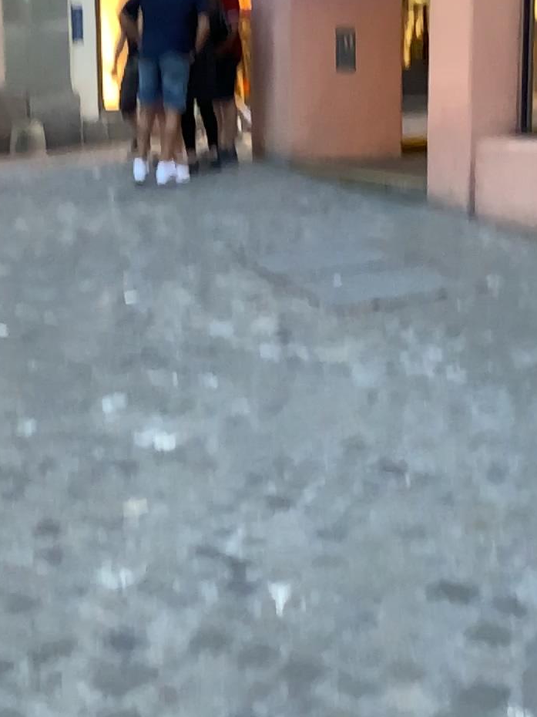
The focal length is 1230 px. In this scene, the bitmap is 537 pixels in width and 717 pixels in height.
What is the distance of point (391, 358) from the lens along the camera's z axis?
4.63m

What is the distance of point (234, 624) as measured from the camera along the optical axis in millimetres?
2656

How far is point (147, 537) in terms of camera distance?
313 centimetres

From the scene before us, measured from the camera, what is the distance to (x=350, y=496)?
10.8 ft

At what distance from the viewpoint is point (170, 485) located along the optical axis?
11.4ft

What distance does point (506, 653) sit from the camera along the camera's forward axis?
245cm

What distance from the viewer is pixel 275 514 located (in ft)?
10.6
